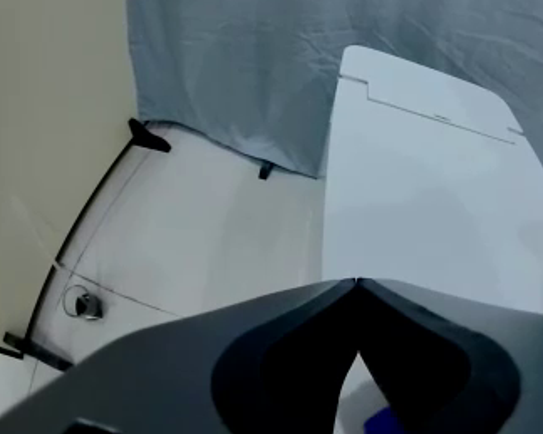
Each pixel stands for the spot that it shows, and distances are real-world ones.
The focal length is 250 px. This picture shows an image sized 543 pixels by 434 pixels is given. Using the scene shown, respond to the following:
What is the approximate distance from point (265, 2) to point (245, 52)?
139 millimetres

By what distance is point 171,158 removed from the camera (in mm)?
819

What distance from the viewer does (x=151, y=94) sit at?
77.6 cm

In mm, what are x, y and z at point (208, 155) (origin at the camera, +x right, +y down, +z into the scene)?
(-205, -188, 824)

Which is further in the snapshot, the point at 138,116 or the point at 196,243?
the point at 138,116

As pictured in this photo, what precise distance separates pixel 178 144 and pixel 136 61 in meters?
0.290

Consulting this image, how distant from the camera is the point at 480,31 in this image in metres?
0.316

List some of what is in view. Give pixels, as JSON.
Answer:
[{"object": "lid", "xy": [431, 198]}]

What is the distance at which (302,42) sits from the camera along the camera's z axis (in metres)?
0.501

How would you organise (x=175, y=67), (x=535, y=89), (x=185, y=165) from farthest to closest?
1. (x=185, y=165)
2. (x=175, y=67)
3. (x=535, y=89)

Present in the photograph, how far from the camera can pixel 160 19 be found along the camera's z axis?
22.83 inches

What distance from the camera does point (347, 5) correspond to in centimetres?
40.1

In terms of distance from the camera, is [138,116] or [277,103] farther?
[138,116]

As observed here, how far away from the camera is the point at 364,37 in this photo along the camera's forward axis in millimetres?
439

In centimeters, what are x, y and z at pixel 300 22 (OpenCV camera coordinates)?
(3.8, -43.2, 46.7)

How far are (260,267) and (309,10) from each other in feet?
2.049

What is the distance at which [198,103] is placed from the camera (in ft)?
2.431

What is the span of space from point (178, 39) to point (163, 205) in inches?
17.89
